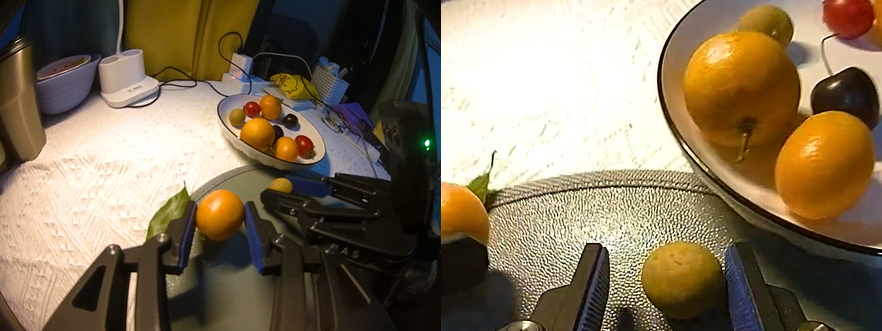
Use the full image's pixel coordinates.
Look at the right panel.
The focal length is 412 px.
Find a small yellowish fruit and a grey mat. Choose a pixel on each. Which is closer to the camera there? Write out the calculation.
Small yellowish fruit: at (683, 279), depth ≈ 11.2 cm
Grey mat: at (606, 204), depth ≈ 16.0 cm
Comparison: 11.2 < 16.0
Closer: small yellowish fruit
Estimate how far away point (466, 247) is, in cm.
11.0
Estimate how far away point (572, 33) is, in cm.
25.2
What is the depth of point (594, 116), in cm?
19.8
